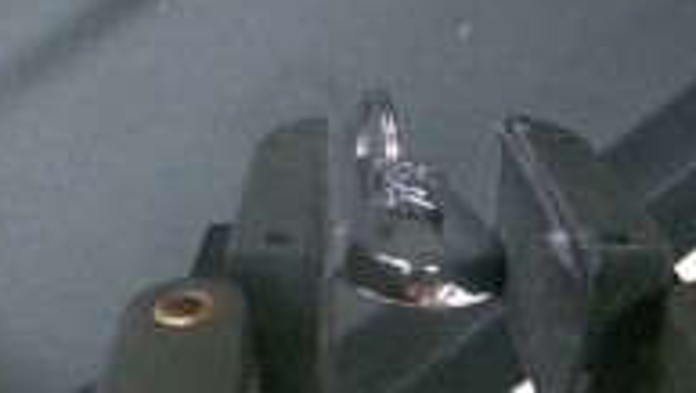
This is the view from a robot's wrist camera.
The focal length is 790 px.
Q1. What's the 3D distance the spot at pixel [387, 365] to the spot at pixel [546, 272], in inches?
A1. about 3.5 inches

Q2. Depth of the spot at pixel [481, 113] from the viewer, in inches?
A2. about 6.8 inches

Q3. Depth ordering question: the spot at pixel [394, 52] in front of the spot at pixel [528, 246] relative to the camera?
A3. no

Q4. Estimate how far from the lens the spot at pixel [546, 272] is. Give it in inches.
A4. about 3.4 inches

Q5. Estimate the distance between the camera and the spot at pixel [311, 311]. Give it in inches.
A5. about 3.1 inches

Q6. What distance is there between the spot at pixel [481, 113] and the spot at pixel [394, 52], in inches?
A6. about 0.9 inches

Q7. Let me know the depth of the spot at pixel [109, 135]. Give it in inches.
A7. about 6.3 inches

